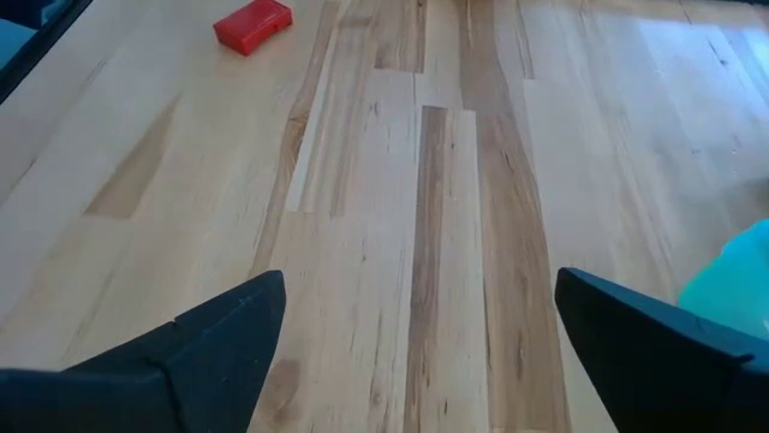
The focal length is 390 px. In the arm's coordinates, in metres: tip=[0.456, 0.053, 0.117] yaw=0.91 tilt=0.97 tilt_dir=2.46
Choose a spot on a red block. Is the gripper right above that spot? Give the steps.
Red block: at (251, 24)
Where the gripper would land: (405, 381)
Offset right in the image ≈ -0.131 m
Offset up in the image ≈ 0.279 m
Image right, in the arm's axes = (cos(yaw), sin(yaw)) = (cos(0.91), sin(0.91)) = (0.614, 0.790)
Image up, in the arm's axes = (-sin(yaw), cos(yaw)) = (-0.790, 0.614)
Move = offset right × image right + offset up × image up = -0.131 × (0.614, 0.790) + 0.279 × (-0.790, 0.614) = (-0.301, 0.068) m
Target = tip + move = (0.456, 0.053) + (-0.301, 0.068) = (0.155, 0.121) m
Length of the move = √((-0.301)² + 0.068²) = 0.309 m
Lined up (within 0.02 m)? 0.309 ≥ 0.02, so no
